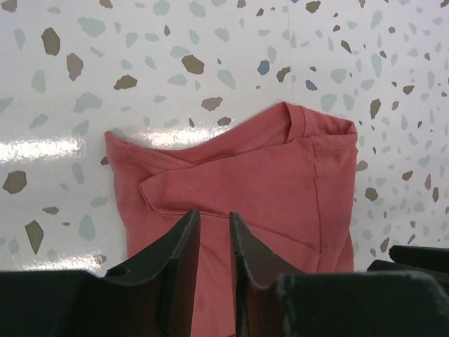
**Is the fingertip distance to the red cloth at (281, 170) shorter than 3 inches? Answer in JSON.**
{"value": false}

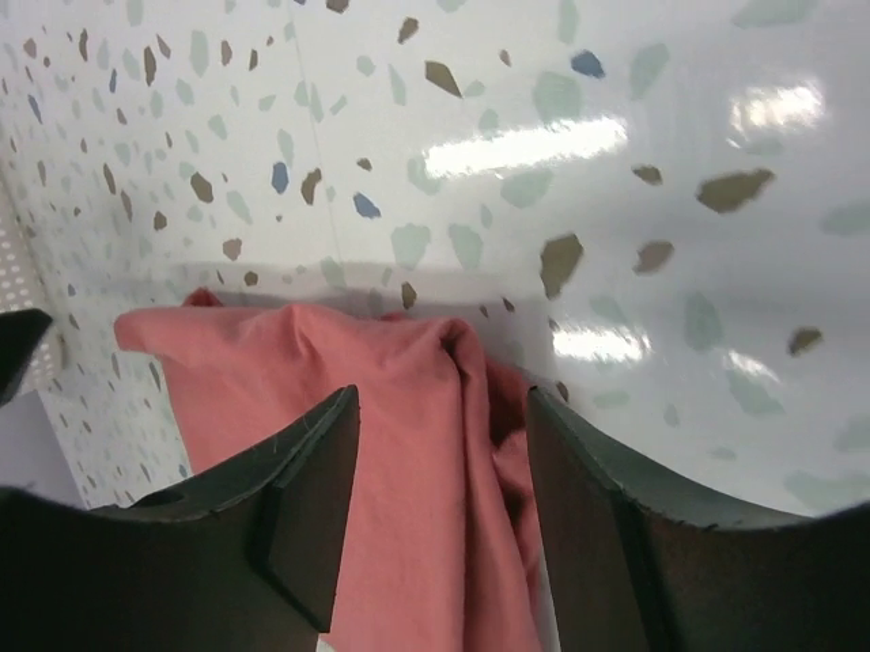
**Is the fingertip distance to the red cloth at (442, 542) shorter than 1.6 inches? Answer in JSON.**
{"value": false}

